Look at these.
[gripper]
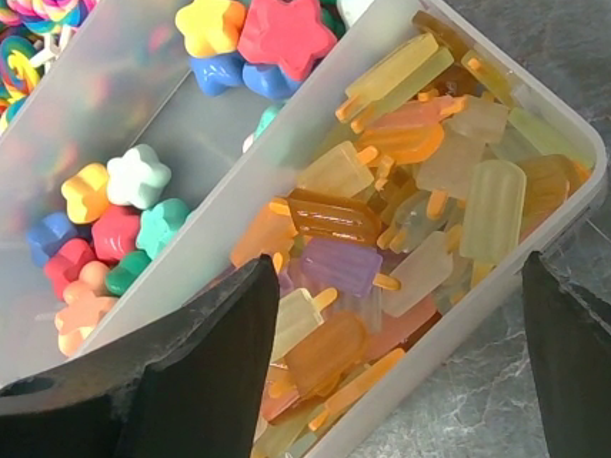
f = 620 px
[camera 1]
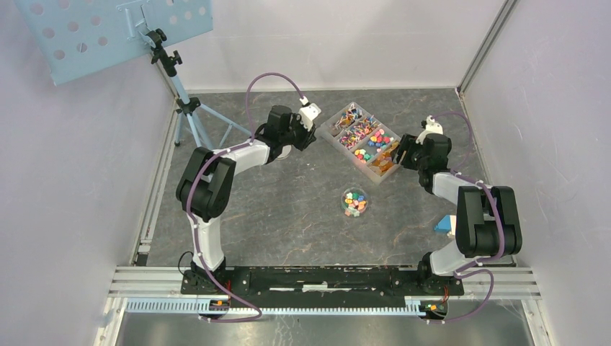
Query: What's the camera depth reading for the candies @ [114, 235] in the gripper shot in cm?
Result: 23.9
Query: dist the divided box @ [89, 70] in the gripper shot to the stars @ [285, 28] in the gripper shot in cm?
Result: 7.0
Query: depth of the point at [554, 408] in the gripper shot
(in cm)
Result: 11.3
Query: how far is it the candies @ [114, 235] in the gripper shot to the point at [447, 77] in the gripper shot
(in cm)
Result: 13.5
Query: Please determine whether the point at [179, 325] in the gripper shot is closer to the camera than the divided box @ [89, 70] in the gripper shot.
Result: yes
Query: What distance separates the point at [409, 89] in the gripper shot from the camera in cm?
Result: 17.1
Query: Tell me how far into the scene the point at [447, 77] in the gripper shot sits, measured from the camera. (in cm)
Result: 17.3
